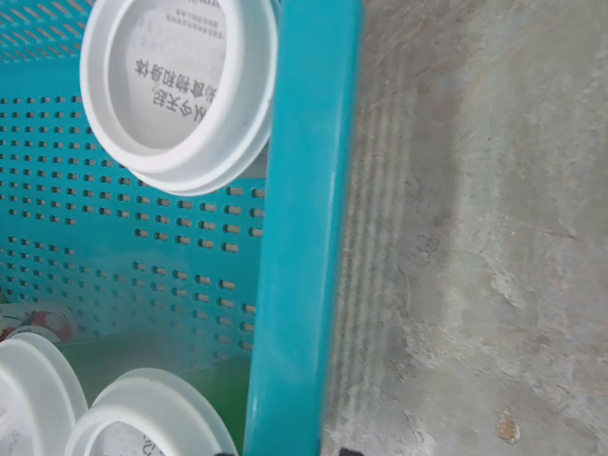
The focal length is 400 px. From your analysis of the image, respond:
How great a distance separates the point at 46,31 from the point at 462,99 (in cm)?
22.1

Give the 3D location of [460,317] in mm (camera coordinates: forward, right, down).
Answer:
(169, 64, 35)

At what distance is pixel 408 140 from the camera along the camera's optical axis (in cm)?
17.6

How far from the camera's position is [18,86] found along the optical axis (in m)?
0.28

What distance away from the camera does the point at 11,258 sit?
28.7 cm

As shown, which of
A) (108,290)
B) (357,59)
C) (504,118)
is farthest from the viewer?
(108,290)

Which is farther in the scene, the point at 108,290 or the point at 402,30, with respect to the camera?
the point at 108,290

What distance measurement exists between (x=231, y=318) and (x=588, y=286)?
15.7cm

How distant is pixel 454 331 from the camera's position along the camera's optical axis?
17.0cm

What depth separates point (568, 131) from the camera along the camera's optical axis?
0.15m

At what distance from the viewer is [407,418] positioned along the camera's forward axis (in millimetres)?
177

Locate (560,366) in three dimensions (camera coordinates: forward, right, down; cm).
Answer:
(15.5, 9.7, 4.9)

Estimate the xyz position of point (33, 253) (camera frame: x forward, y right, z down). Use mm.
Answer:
(276, -193, 17)

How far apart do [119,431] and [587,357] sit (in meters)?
0.17

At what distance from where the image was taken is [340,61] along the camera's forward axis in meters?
0.08

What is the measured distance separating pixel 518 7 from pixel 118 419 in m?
0.21

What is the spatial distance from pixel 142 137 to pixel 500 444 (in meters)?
0.18

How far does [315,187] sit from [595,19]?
0.453 ft

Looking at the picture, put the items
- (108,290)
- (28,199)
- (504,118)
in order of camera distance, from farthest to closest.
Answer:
(28,199) → (108,290) → (504,118)

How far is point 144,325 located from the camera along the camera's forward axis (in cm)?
23.7

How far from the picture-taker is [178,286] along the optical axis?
22.5cm

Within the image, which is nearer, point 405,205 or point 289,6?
point 289,6

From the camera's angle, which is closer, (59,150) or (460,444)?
(460,444)
